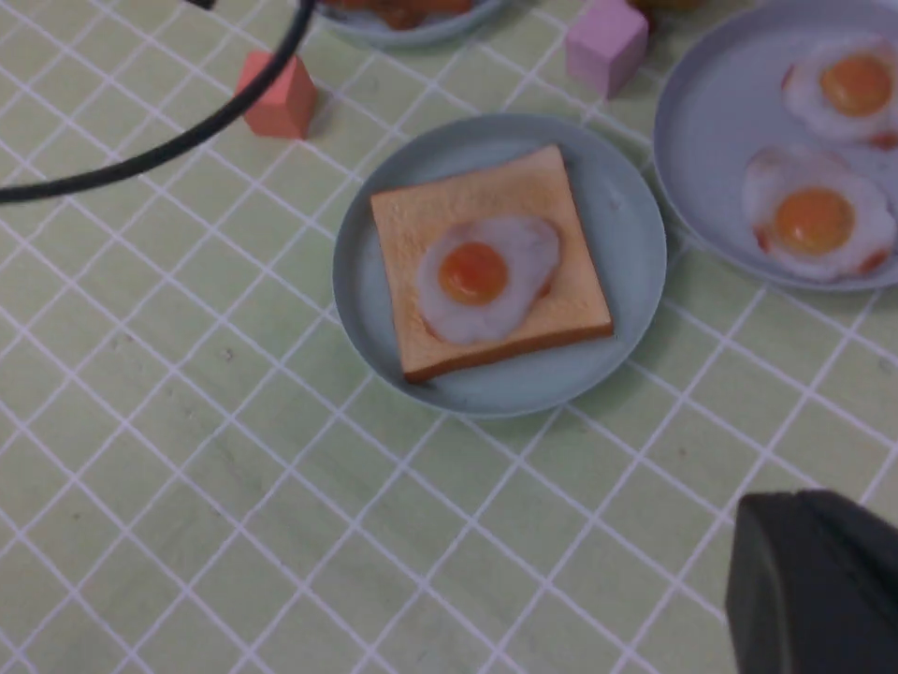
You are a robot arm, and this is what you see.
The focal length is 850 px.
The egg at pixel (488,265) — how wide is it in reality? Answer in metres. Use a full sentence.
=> The egg at pixel (488,265) is approximately 0.077 metres in width.
